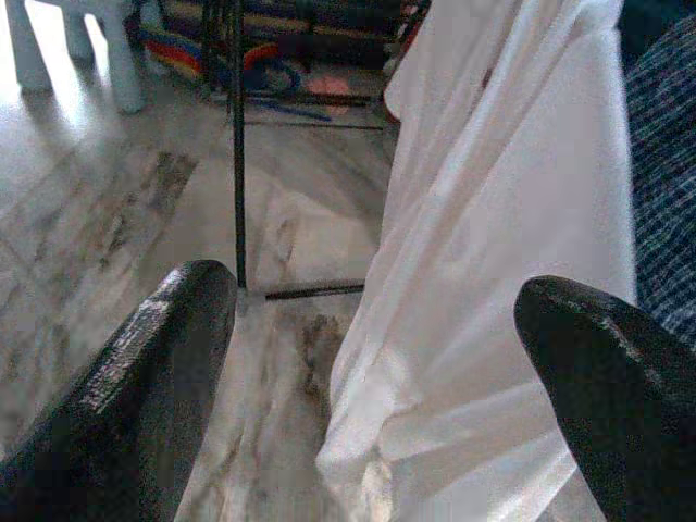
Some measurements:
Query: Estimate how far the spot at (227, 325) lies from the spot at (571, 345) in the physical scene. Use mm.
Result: Approximately 68 millimetres.
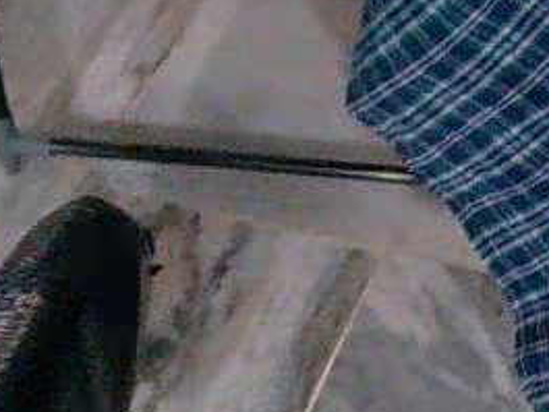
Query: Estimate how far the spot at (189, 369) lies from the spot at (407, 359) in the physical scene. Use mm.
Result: Approximately 201 millimetres.
